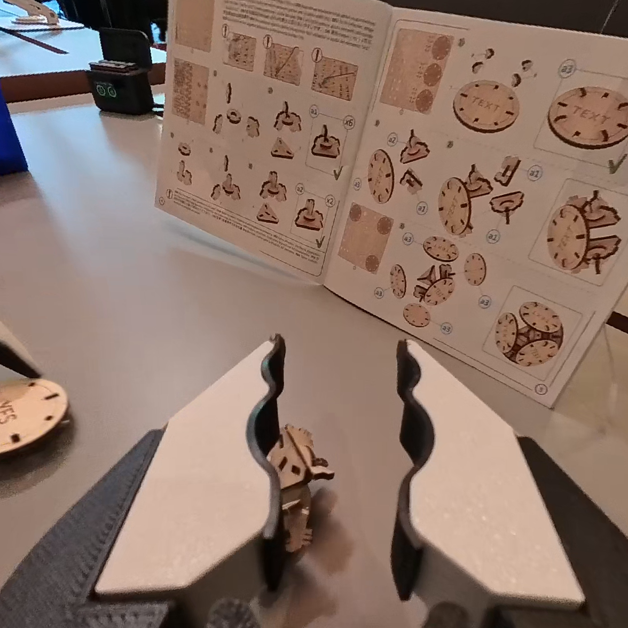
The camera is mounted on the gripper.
Prompt: From this vantage point, how far off is the spot at pixel (284, 198) (cm)? Just the number.
Response: 33.6

Prompt: From this vantage point, how far off is the spot at pixel (390, 435) (cm)? Just the number.
Response: 21.8

Prompt: From this vantage point, how far off is the spot at pixel (29, 50) (cm)? Just the number.
Response: 93.0

